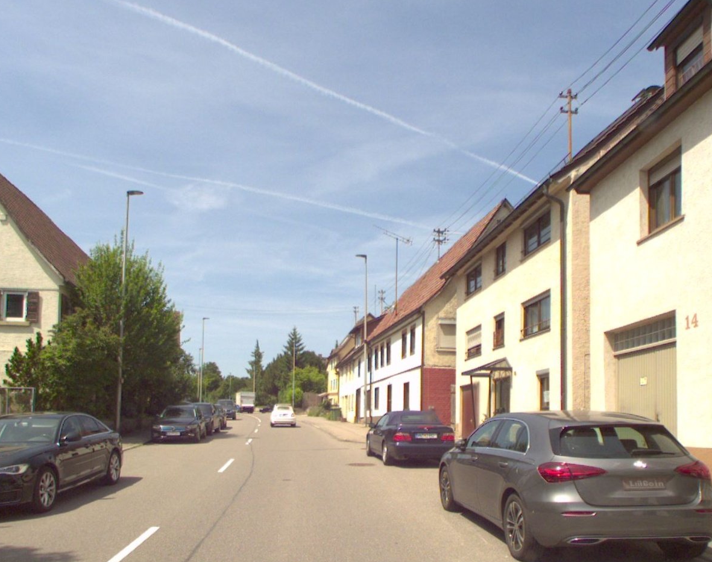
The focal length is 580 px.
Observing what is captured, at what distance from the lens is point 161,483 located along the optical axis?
10597mm

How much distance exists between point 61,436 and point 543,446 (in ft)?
24.0

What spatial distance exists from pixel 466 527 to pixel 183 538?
3.31 m

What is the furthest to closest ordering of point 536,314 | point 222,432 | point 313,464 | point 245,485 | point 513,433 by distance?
point 222,432, point 536,314, point 313,464, point 245,485, point 513,433

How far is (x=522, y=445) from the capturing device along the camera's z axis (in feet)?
19.4

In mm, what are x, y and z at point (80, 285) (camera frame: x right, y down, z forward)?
(-11301, 195, 23519)

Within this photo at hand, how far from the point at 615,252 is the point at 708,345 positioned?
360cm

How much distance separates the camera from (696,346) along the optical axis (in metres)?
10.0

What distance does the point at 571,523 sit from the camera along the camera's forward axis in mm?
4941

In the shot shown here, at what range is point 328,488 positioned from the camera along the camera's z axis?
10.0m

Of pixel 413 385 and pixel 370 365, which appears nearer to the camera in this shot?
pixel 413 385

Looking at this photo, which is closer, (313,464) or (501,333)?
(313,464)

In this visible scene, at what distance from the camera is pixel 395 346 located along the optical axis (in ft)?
97.2

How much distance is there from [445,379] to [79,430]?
16836 millimetres

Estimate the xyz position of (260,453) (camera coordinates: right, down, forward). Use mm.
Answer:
(-2918, 5127, 16909)

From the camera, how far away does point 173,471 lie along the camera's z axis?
1238 centimetres

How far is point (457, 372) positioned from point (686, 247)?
45.6ft

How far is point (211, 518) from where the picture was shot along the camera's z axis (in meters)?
7.24

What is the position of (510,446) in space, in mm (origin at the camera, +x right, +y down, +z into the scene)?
(1647, 1758, 6220)

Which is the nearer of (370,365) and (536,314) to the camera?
(536,314)

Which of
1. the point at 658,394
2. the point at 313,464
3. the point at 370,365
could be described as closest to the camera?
the point at 658,394

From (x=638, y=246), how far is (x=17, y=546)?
38.3 feet

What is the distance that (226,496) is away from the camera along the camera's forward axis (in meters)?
9.03
